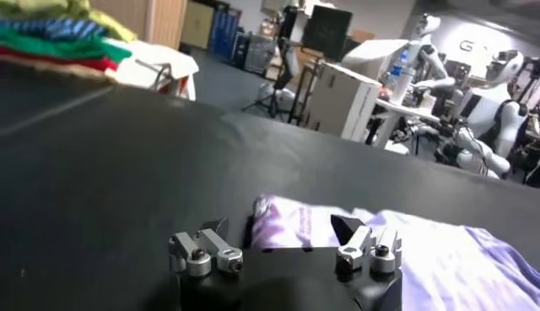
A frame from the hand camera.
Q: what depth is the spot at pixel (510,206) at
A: 54.5 cm
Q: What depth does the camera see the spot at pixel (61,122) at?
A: 35.9 cm
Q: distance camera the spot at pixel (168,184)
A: 30.3 cm
